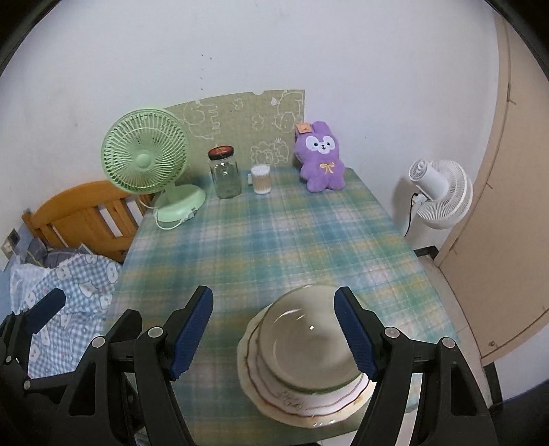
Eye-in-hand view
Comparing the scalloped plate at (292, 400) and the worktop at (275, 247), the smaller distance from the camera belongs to the scalloped plate.
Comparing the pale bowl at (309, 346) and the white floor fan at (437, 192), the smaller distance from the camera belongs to the pale bowl.
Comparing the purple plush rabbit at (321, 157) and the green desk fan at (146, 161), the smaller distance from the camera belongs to the green desk fan.
